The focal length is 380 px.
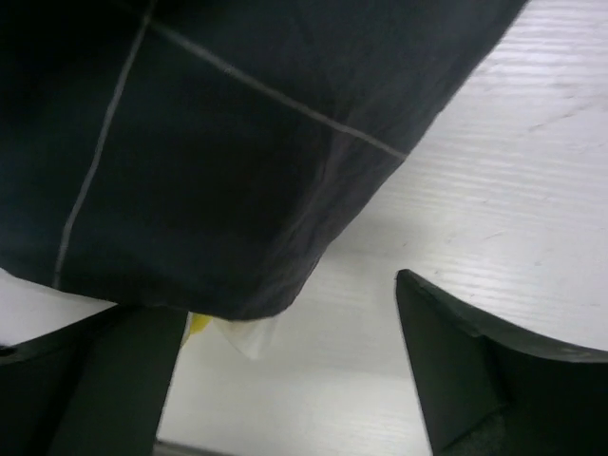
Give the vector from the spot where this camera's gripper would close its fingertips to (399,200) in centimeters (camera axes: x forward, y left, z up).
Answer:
(2.1, -4.8, 3.3)

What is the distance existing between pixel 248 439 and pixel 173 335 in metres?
0.128

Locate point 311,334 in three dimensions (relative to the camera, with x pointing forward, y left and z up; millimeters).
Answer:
(195, -3, -54)

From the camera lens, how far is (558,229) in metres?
0.164

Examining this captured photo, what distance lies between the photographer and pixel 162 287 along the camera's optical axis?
118 mm

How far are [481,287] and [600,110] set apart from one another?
8.8cm

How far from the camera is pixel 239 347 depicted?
0.203 metres

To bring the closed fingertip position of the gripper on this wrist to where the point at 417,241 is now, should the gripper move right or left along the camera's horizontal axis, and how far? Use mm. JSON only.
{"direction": "right", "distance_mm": 58}

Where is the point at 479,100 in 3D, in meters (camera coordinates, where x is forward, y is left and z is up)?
(0.153, -0.073, 0.055)

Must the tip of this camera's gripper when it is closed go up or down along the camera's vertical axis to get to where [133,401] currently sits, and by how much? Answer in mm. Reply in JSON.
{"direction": "down", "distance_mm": 26}

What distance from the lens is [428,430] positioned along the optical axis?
11.1 centimetres

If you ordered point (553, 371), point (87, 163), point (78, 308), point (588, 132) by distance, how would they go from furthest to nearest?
point (78, 308)
point (588, 132)
point (87, 163)
point (553, 371)

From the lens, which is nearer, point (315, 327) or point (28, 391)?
point (28, 391)

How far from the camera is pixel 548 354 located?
0.213ft

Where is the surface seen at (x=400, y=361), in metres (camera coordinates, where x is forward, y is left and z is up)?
(0.193, -0.050, -0.067)

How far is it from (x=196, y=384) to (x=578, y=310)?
202mm

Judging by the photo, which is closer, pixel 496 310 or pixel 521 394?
pixel 521 394

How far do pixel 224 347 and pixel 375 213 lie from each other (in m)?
0.110

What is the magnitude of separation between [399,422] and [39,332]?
0.708ft

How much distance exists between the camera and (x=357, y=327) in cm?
19.1

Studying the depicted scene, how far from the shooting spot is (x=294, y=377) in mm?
204

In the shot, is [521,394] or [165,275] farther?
[165,275]

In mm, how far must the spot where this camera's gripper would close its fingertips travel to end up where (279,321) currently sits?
54

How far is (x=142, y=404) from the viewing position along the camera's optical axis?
0.104 meters

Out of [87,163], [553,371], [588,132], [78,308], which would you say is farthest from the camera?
[78,308]

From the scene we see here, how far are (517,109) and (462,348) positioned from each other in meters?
0.115

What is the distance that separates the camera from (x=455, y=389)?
9.0 centimetres
